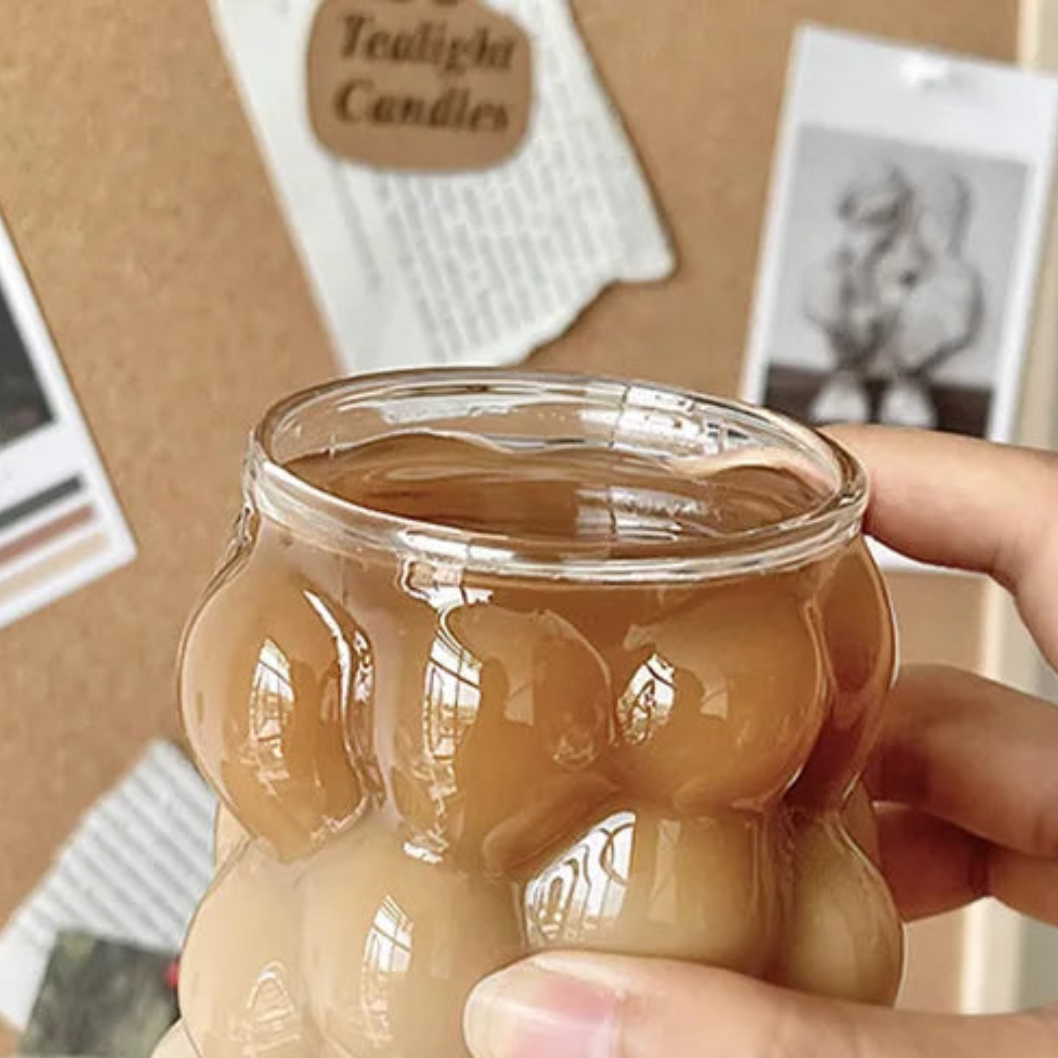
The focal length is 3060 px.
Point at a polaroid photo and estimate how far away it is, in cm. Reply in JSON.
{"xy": [900, 237], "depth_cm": 51.0}
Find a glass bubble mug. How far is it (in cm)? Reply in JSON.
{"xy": [504, 814], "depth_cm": 33.1}
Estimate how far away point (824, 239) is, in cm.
50.1
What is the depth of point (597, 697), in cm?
32.8
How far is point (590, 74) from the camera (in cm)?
46.9
